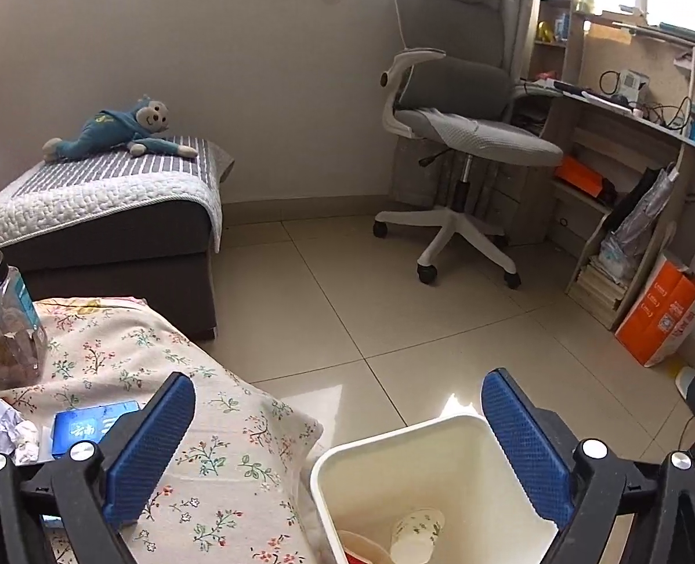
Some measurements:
**If you measured from the camera, how much farther would point column 502, row 280 be than point column 645, row 290?**
31.7 cm

**whats closer to the camera point column 110, row 45 or point column 136, row 206**
point column 136, row 206

**Which has the lower depth value, point column 201, row 159 or point column 87, row 482?**
point column 87, row 482

**Can you estimate how far point column 136, row 206 is from point column 70, row 156?**
40.1 cm

**How far off is point column 70, row 156 from whoever took this picture?**
65.5 cm

